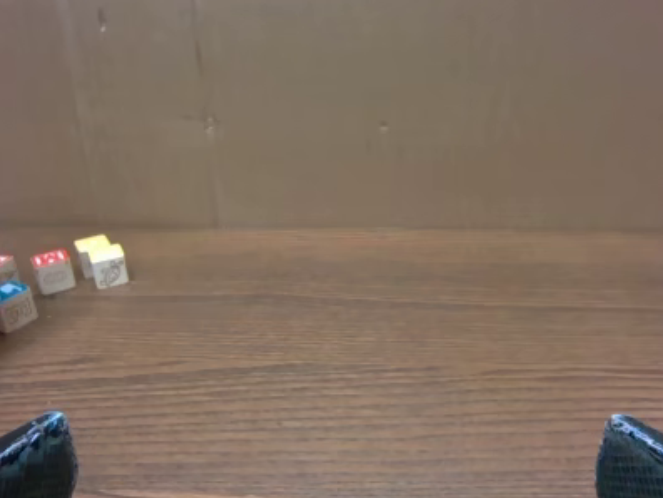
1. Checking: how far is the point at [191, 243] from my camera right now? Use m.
Roughly 0.607 metres from the viewpoint.
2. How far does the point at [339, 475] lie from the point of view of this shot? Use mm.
The depth is 314 millimetres.
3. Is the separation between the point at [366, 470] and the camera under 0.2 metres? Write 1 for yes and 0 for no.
0
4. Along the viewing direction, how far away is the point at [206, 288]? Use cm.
51.3 centimetres or so.
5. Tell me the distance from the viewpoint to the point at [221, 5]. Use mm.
It's about 536 millimetres away.
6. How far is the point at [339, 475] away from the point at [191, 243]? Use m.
About 0.362 metres apart.
